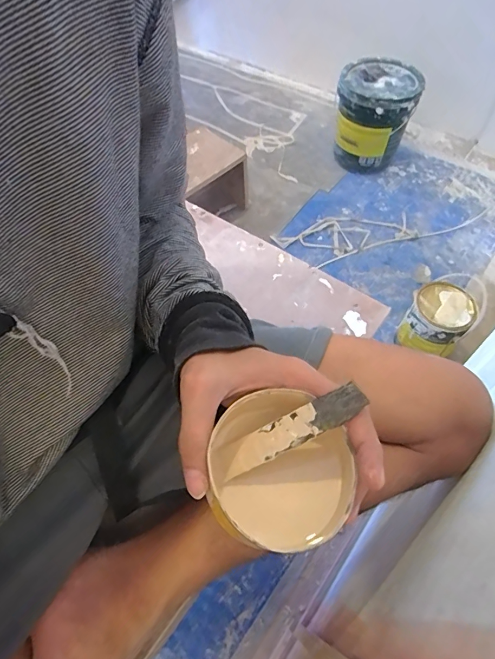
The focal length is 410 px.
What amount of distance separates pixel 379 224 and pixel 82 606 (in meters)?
1.42

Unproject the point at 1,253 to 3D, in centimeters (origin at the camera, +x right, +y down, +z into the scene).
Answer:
(-14.9, -4.6, 24.8)

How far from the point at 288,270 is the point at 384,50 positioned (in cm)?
124.0

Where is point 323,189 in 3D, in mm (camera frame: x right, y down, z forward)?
(294, -547, 1583)

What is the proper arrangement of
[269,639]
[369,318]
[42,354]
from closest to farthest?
[42,354], [369,318], [269,639]

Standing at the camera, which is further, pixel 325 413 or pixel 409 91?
pixel 409 91

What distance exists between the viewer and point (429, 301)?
3.539ft

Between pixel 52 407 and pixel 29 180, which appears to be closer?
pixel 29 180

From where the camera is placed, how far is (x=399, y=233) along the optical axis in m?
1.44

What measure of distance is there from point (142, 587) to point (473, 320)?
3.262ft

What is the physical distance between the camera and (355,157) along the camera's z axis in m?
1.56

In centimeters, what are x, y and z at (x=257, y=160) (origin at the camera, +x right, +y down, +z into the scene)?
(4.1, -69.3, 166.7)

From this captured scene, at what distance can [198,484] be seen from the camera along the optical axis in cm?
22.0

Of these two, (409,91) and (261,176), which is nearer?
(409,91)

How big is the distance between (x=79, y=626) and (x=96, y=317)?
27.4 cm

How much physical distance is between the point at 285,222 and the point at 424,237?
49.7 centimetres

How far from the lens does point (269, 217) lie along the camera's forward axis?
153.2 cm

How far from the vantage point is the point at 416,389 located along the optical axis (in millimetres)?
414

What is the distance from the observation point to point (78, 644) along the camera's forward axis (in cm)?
34.8

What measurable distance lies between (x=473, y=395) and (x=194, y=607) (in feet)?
2.68

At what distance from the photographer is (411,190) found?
154.8 centimetres

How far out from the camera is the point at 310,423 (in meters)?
0.24

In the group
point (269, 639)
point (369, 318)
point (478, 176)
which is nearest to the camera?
point (369, 318)
